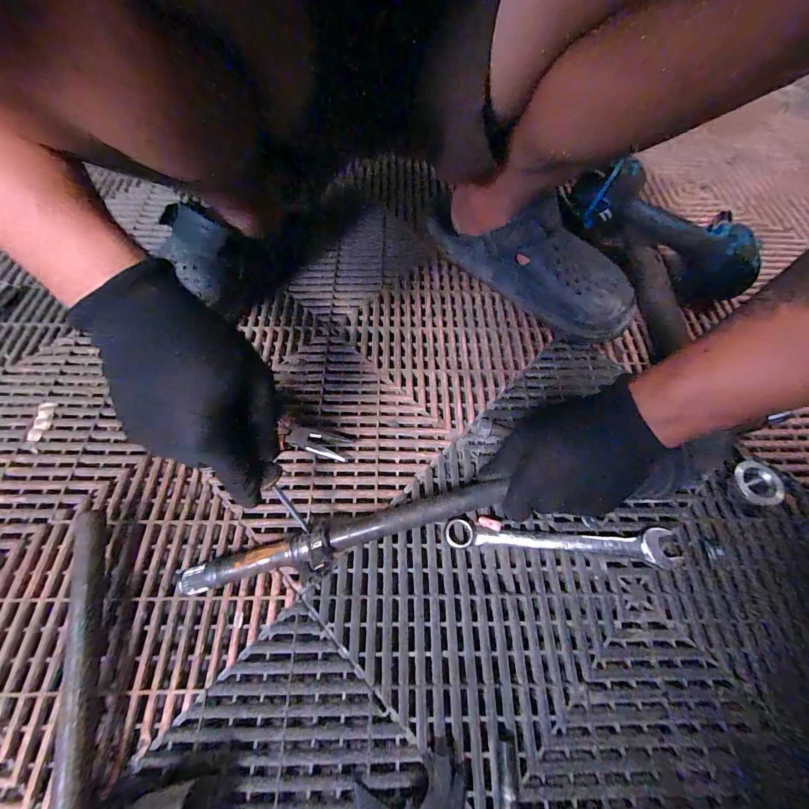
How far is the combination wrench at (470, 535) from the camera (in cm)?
33.2
